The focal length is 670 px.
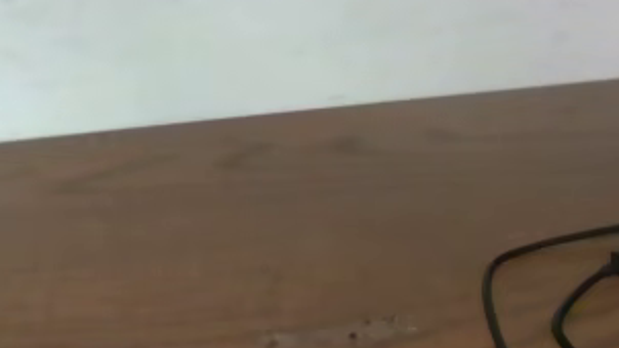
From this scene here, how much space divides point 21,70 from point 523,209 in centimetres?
42.2

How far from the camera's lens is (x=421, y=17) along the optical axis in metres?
0.594

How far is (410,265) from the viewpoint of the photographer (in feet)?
1.328

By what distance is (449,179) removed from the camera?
0.493 m

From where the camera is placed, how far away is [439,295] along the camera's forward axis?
1.243 ft

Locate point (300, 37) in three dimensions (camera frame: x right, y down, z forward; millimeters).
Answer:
(-10, -115, 587)

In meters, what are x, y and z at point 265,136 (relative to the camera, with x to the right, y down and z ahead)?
(-0.039, -0.032, 0.571)

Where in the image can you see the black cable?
(486, 301)

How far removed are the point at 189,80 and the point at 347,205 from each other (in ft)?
0.689

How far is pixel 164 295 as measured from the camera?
384 millimetres

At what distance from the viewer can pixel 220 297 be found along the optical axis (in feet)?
1.249

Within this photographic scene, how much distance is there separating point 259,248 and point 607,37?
38.3 centimetres

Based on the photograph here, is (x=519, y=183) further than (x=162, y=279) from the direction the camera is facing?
Yes

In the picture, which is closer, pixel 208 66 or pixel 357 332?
pixel 357 332

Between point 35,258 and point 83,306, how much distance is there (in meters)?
0.069

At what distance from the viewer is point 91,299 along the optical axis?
0.381 metres

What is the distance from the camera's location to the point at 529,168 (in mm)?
501

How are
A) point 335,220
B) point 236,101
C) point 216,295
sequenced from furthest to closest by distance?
point 236,101 → point 335,220 → point 216,295
